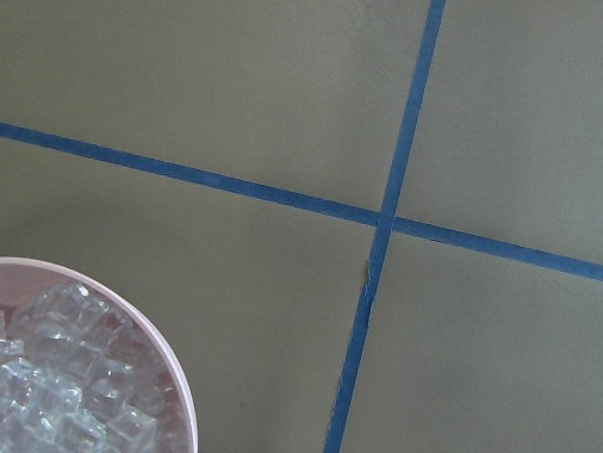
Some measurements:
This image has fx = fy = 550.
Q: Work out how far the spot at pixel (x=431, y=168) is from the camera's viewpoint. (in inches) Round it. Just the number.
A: 15
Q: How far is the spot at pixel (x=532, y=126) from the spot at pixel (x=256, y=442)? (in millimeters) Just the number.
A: 280
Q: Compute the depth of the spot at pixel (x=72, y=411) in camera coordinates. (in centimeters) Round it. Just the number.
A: 31
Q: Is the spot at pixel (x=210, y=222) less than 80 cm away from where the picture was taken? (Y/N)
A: Y
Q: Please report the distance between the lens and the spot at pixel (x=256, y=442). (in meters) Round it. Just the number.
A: 0.36
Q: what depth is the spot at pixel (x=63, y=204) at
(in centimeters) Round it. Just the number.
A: 38
